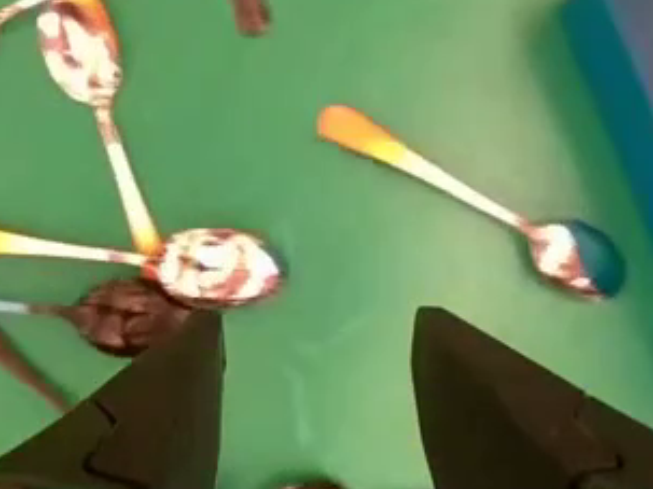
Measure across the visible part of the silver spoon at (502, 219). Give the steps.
Real span: about 16.9 cm
Endpoints: (318, 127), (621, 279)
Span in pixels = sqrt((621 - 318)^2 + (279 - 127)^2) = 339 px
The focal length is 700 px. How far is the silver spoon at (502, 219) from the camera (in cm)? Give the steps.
Distance from the camera = focal length * real span / span in pixels = 700 * 16.9 / 339 = 34.9 cm
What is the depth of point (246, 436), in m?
0.368
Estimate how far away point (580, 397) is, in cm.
7.6
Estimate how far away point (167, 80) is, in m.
0.373
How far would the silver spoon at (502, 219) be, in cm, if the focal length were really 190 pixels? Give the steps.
Distance from the camera = focal length * real span / span in pixels = 190 * 16.9 / 339 = 9.5 cm
